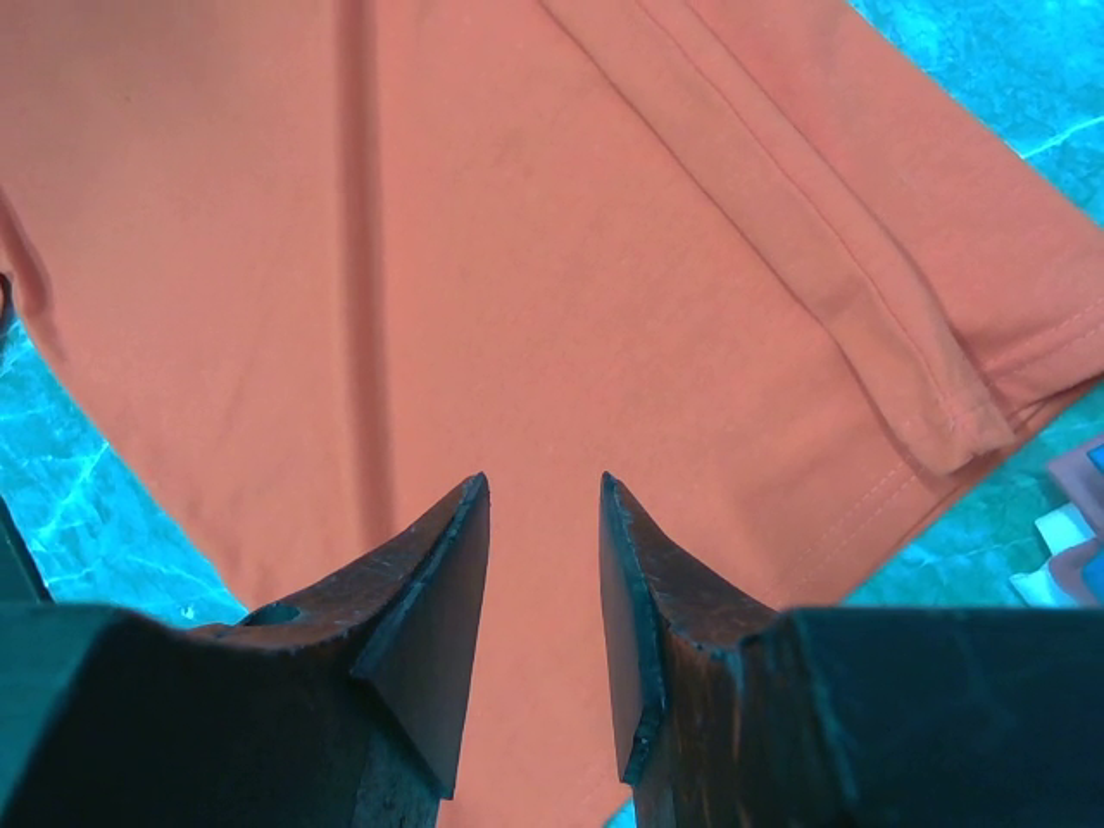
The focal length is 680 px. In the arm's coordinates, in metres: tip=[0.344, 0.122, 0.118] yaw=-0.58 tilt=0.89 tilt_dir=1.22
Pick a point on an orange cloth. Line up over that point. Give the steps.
Orange cloth: at (347, 254)
Going straight down, the gripper lands at: (632, 455)
Gap right in the image ≈ -0.118 m
Gap up in the image ≈ 0.080 m
Image right, in the arm's axes = (cos(yaw), sin(yaw)) = (cos(-0.58), sin(-0.58)) = (0.836, -0.548)
Image up, in the arm's axes = (-sin(yaw), cos(yaw)) = (0.548, 0.836)
Move = gap right × image right + gap up × image up = -0.118 × (0.836, -0.548) + 0.080 × (0.548, 0.836) = (-0.055, 0.132) m
Target = tip + move = (0.344, 0.122) + (-0.055, 0.132) = (0.289, 0.254) m
Distance to move = √((-0.055)² + 0.132²) = 0.143 m
Lined up to begin with (within 0.02 m)? 0.143 ≥ 0.02, so no
